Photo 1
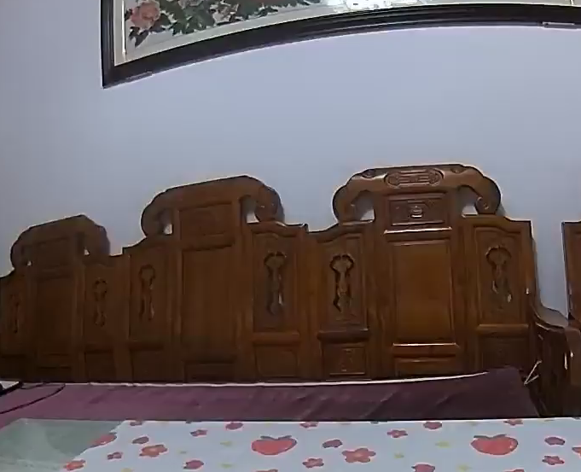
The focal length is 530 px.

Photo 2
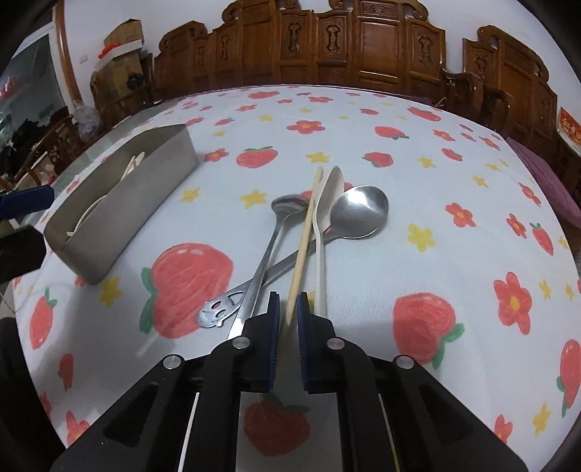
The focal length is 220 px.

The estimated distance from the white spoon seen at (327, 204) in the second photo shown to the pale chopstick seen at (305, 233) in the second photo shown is 0.03m.
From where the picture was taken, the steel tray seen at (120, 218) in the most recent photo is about 0.16m away.
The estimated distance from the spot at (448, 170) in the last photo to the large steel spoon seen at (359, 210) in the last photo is 0.17m.
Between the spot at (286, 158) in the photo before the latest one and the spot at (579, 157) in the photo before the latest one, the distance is 0.96m.
